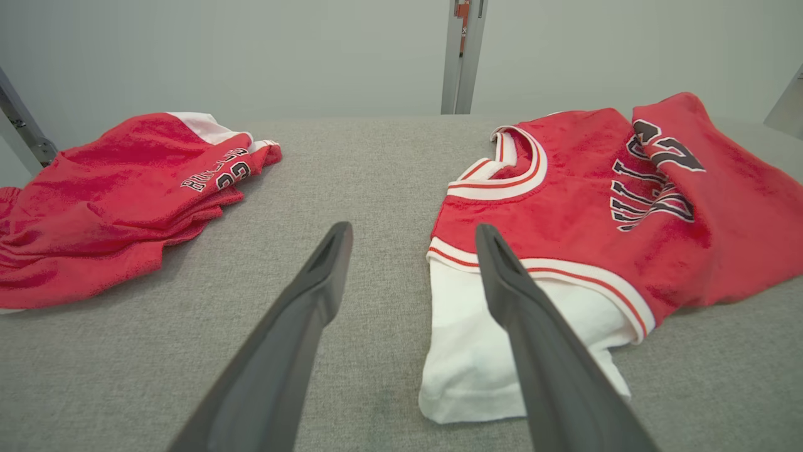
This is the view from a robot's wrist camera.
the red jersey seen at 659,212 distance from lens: 8.2 inches
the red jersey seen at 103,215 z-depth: 7.7 inches
